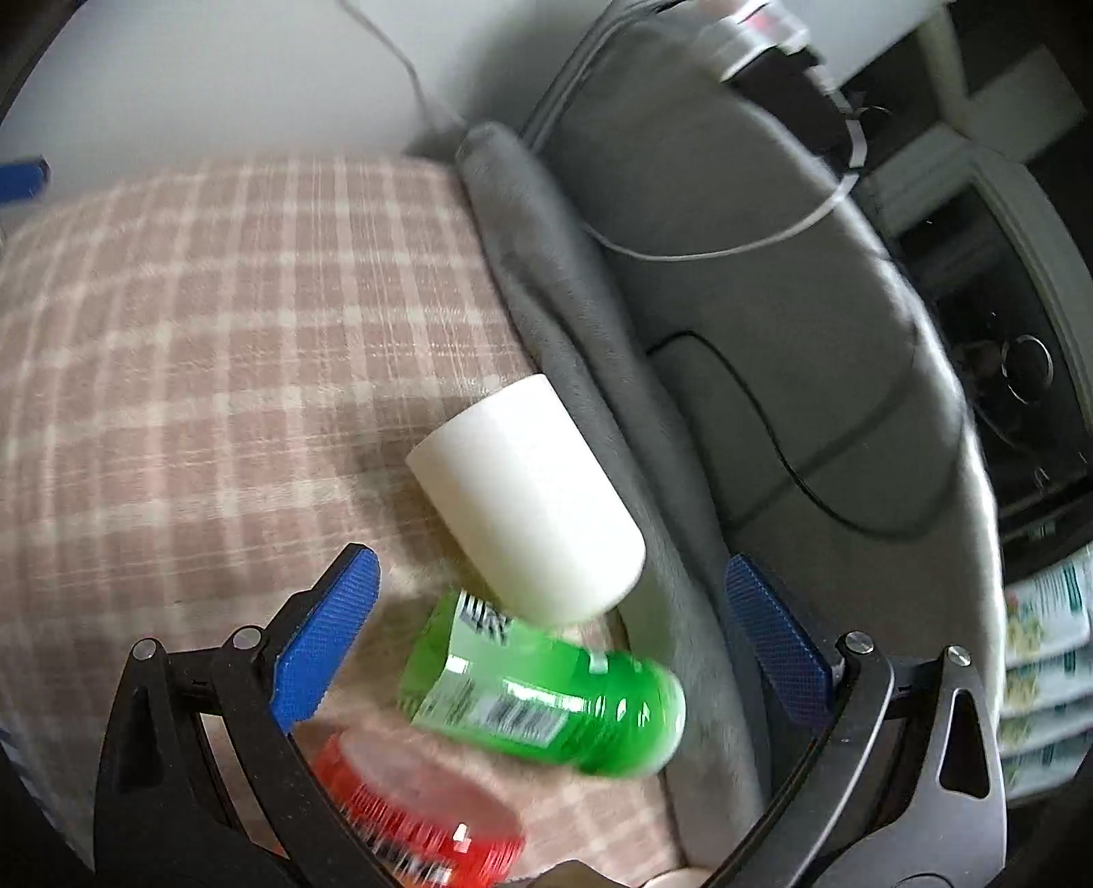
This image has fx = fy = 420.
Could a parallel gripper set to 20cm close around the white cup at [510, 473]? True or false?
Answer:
True.
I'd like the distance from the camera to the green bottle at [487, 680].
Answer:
12.4cm.
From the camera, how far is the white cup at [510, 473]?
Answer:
15.2cm.
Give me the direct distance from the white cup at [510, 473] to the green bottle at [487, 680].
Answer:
7.5cm.
